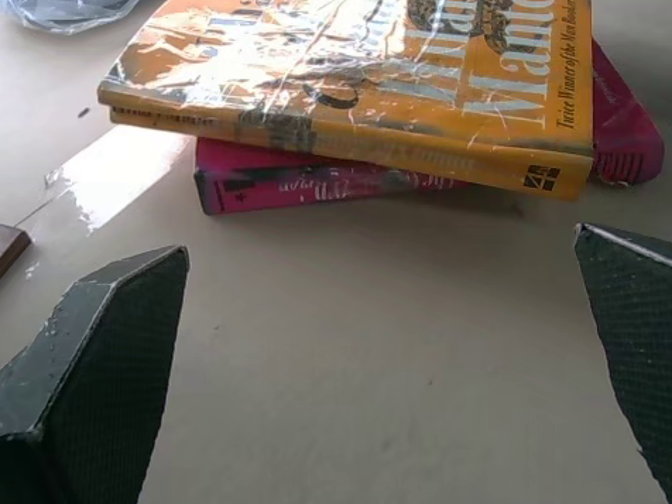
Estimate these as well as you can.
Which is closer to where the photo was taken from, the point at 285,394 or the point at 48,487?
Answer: point at 48,487
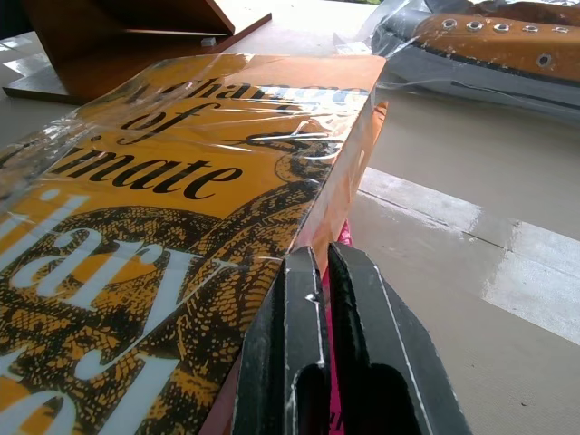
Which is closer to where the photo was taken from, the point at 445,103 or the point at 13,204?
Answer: point at 13,204
